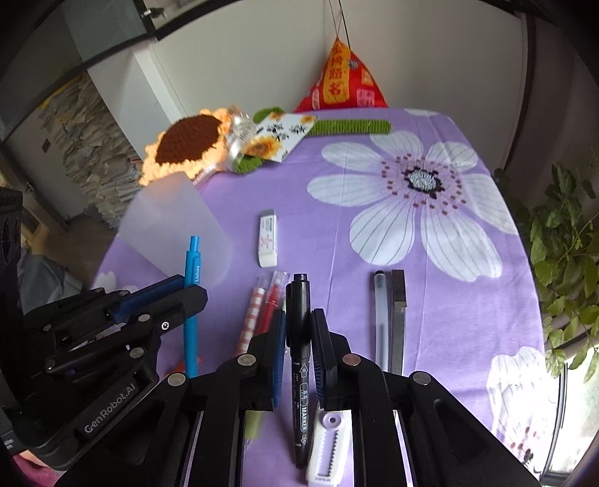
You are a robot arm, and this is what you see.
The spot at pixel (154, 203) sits 6.1 in from the camera.
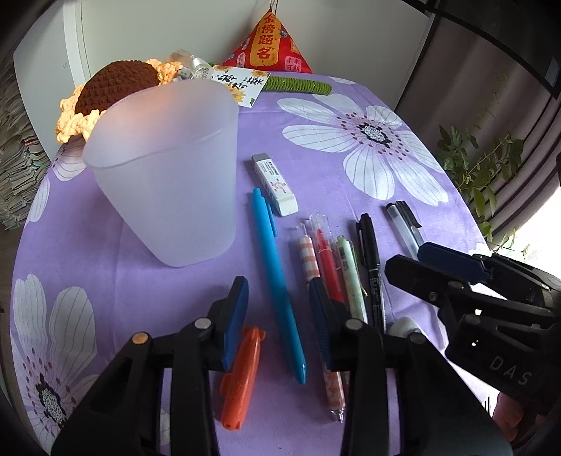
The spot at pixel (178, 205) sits 3.2 in from the camera.
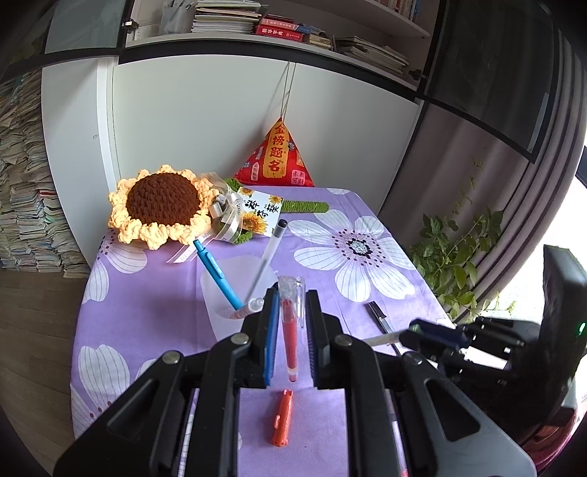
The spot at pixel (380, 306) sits 12.9 in from the camera.
